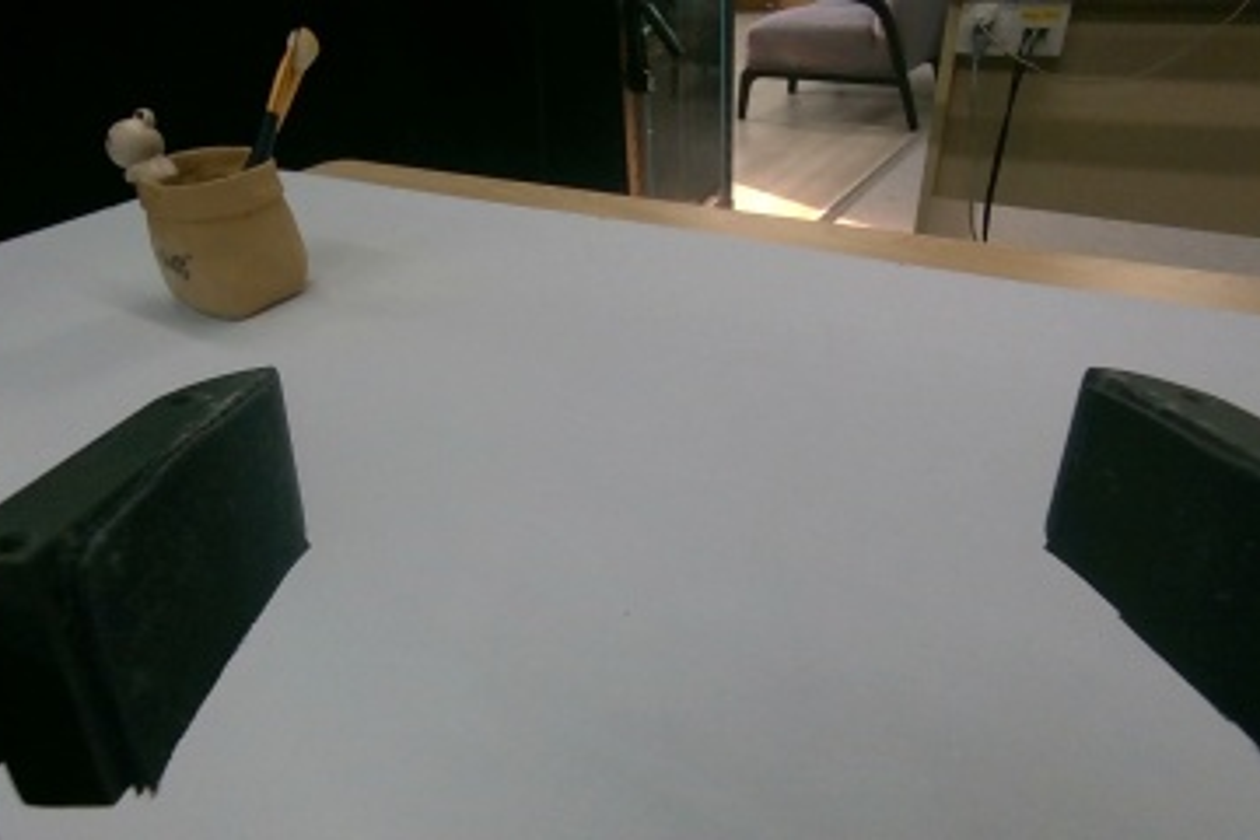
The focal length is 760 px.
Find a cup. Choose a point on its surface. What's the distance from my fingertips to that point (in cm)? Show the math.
Where the fingertips would meet: pixel (690, 463), depth ≈ 11.2 cm
Cup: pixel (218, 218), depth ≈ 39.4 cm
Ahead = object depth − fingertip depth = 39.4 − 11.2 = 28.2 cm
Right of the fingertips ≈ -22.3 cm
Down from the fingertips ≈ -11.1 cm
Total distance = √(ahead² + right² + down²) = √(28.2² + (-22.3)² + (-11.1)²) = 37.6 cm
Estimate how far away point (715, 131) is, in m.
2.071
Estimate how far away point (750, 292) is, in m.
0.411
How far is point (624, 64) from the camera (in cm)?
156.6
